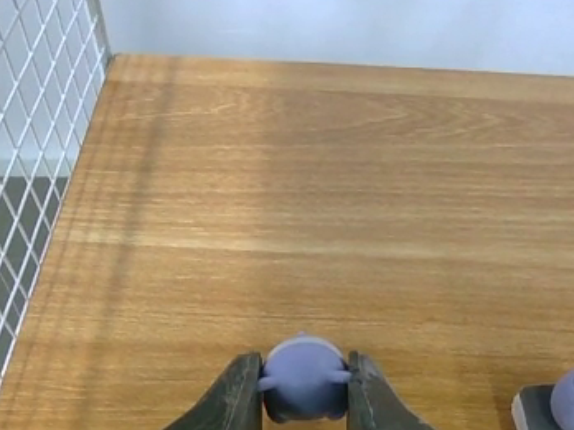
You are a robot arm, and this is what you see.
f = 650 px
The depth of pixel x=314, y=322 is 181 mm.
From the look of it, pixel x=573, y=182 is 216 mm from the camera.
Pixel x=248, y=414 and pixel x=454, y=330 are 95 mm apart.
